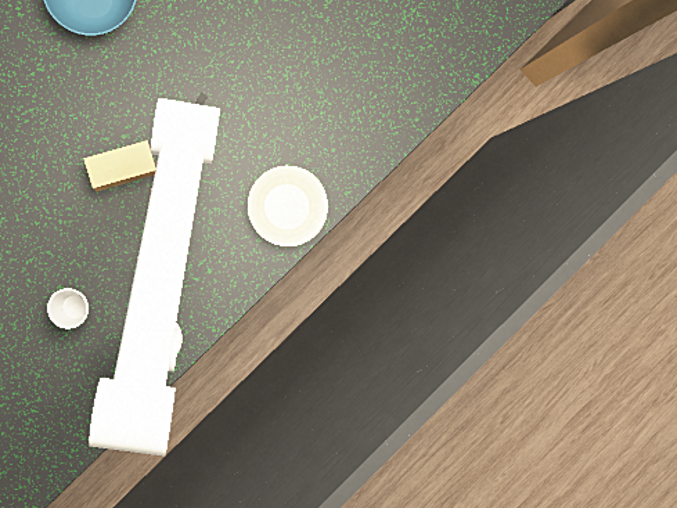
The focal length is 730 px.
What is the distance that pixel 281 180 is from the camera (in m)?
1.339

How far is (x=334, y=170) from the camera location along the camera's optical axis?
1.369 meters

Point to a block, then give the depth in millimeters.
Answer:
(121, 166), 1234 millimeters

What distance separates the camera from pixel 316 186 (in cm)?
134.5

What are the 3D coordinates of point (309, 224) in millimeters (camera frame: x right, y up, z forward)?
(-54, 53, 1345)

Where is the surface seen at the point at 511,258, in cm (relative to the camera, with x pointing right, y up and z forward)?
(26.0, -0.7, 115.8)

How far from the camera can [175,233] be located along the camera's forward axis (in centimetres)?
77.3

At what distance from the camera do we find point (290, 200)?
134.5cm

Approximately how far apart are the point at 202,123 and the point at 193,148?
0.032 metres

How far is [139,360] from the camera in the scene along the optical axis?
694 millimetres

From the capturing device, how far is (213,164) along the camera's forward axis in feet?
4.336

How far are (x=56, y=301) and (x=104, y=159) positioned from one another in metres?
0.258

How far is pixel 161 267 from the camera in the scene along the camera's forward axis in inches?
29.43

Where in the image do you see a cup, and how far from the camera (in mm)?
[68, 307], 1253 mm

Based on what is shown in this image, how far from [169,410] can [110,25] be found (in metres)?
0.852
